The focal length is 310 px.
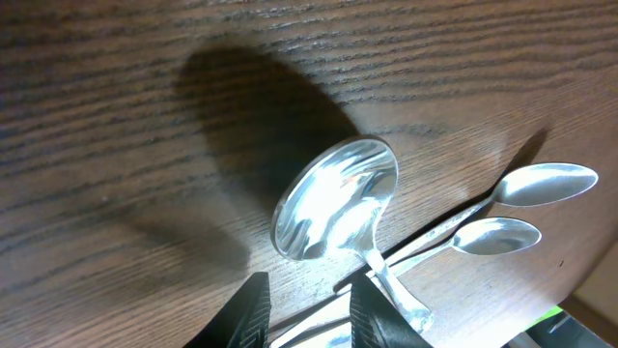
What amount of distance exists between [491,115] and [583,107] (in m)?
0.077

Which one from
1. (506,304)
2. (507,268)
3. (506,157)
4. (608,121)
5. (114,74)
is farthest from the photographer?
(506,304)

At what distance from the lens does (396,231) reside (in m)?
0.128

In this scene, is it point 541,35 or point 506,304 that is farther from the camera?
point 506,304

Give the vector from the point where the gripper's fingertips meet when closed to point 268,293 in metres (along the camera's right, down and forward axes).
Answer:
(-0.012, 0.003, 0.004)

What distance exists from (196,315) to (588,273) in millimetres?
517

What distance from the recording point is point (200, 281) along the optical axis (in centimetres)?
9.1

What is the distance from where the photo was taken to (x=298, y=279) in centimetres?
11.3

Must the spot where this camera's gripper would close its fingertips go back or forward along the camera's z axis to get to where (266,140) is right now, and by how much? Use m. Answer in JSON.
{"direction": "back", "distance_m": 0.017}

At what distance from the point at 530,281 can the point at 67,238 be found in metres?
0.343

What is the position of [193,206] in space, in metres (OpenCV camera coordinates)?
(-0.028, 0.008, 0.077)

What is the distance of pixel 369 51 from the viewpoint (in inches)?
3.10

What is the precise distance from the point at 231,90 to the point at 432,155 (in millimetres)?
78

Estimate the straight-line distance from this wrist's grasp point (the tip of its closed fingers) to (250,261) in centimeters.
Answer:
1.9

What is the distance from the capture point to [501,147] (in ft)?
0.442

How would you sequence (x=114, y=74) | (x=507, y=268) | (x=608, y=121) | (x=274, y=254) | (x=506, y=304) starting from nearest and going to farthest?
(x=114, y=74) < (x=274, y=254) < (x=608, y=121) < (x=507, y=268) < (x=506, y=304)

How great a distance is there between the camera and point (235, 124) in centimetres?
7.2

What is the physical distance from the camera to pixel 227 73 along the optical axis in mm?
65

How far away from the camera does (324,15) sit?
2.71 inches

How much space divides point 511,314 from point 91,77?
15.24 inches

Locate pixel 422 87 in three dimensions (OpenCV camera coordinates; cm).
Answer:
(3.5, -2.6, 9.4)

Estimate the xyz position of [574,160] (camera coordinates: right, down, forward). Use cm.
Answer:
(15.8, -0.7, 18.3)

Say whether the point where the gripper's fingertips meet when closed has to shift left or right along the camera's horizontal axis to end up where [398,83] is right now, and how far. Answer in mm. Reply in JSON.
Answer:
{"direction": "right", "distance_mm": 26}

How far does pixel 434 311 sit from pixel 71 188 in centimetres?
20.5

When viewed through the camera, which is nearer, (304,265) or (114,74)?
(114,74)

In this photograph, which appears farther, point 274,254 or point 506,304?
point 506,304

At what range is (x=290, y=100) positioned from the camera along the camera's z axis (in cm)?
7.5
